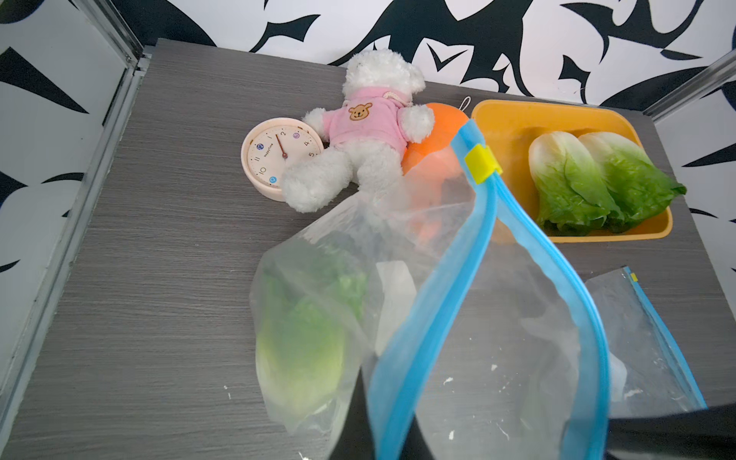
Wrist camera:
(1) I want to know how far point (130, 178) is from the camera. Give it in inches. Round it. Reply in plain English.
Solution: Seen from the camera, point (130, 178) lies at a depth of 15 in.
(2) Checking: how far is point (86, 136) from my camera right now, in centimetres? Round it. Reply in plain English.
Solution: Relative to the camera, point (86, 136) sits at a depth of 41 cm.
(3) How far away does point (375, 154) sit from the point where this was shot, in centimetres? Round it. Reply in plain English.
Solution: Point (375, 154) sits 36 cm from the camera.
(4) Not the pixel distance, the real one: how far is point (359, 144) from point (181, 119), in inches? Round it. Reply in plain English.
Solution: Point (181, 119) lies at a distance from point (359, 144) of about 12 in.
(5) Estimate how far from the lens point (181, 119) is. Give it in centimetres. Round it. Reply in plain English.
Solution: Point (181, 119) lies at roughly 43 cm from the camera.
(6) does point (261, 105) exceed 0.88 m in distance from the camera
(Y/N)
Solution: N
